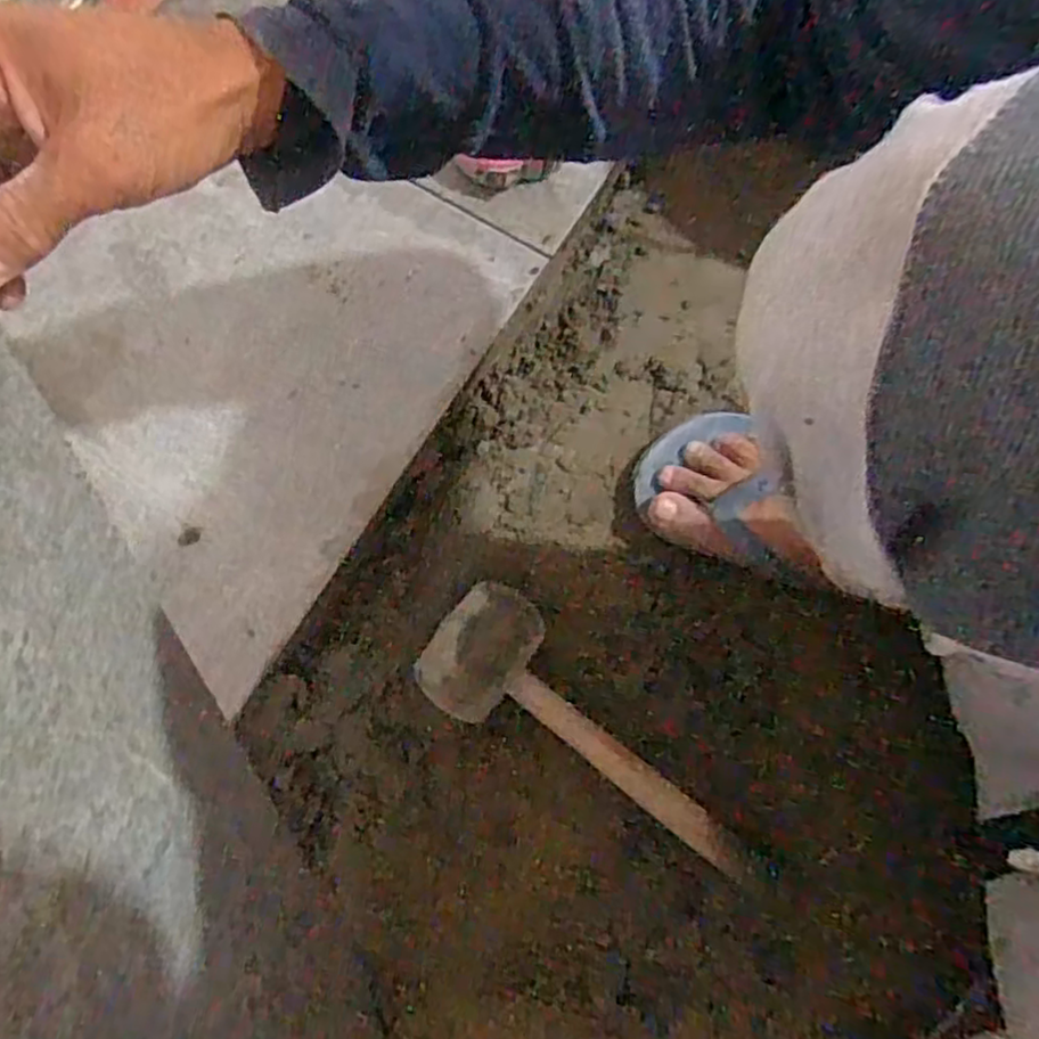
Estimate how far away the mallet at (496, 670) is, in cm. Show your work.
Edges: (442, 620), (750, 883)
Real size: about 27.4 cm
Size in pixels = sqrt((750 - 442)^2 + (883 - 620)^2) = 405 px
Focal length: about 790 px
Distance = focal length * real size / size in pixels = 790 * 27.4 / 405 = 53.4 cm
